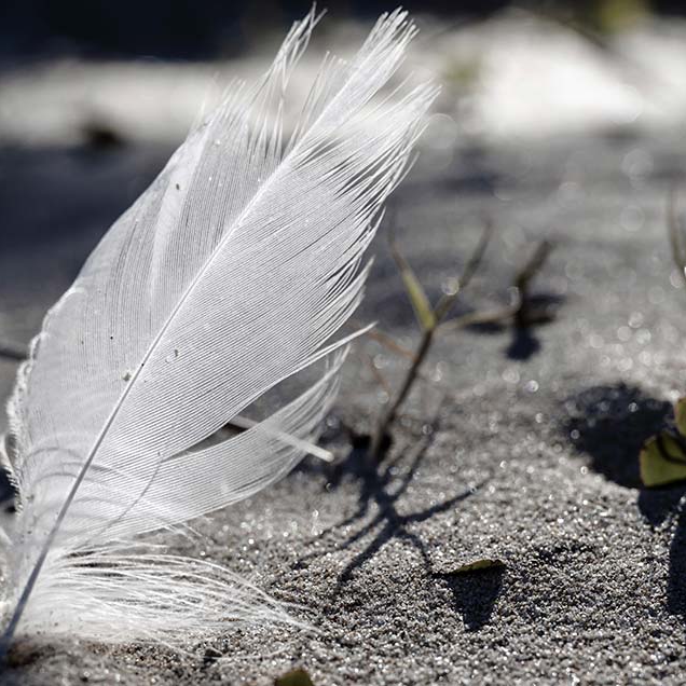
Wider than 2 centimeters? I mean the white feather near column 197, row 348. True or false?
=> True.
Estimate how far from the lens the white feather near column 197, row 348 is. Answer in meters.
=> About 0.192 meters.
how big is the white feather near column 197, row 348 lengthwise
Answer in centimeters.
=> About 9.2 centimeters.
